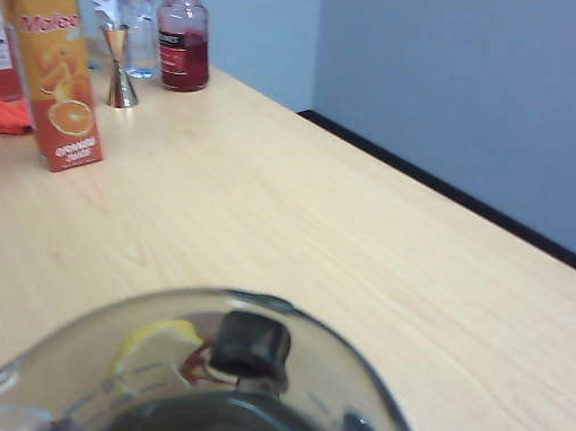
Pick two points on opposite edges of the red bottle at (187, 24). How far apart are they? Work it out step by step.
Real span ~ 8.2 cm
Endpoints: (158, 25), (207, 24)
Span in the image = sqrt((207 - 158)**2 + (25 - 24)**2) = 49 px
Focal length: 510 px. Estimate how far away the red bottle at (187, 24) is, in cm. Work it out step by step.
Depth = focal length * real span / span in the image = 510 * 8.2 / 49 = 85.3 cm
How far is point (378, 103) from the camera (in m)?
2.145
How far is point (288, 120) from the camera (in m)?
0.842
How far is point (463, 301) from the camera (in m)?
0.503
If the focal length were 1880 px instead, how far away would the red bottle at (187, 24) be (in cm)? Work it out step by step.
Depth = focal length * real span / span in the image = 1880 * 8.2 / 49 = 314.6 cm
